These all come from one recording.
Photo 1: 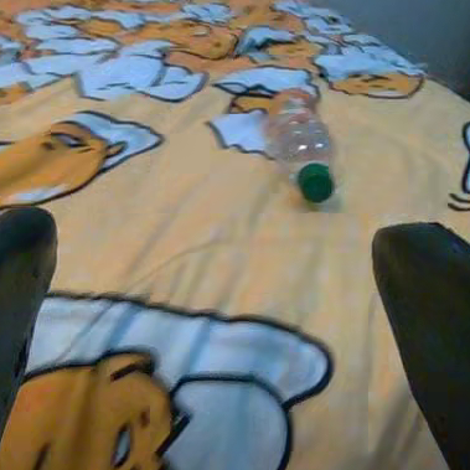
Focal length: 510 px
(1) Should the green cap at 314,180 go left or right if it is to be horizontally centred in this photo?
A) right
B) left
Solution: B
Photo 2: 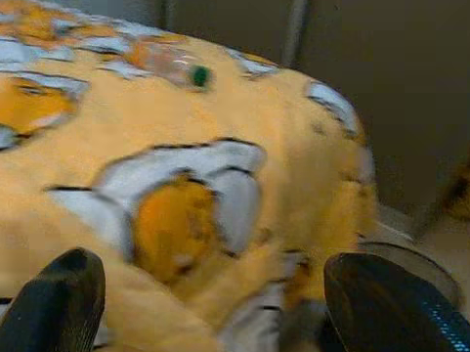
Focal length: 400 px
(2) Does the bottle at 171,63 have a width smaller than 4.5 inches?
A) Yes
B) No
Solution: A
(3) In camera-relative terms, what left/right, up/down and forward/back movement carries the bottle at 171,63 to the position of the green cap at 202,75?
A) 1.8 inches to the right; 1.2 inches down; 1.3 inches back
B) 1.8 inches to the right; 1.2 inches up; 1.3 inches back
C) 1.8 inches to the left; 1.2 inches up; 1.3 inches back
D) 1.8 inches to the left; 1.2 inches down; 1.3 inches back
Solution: A
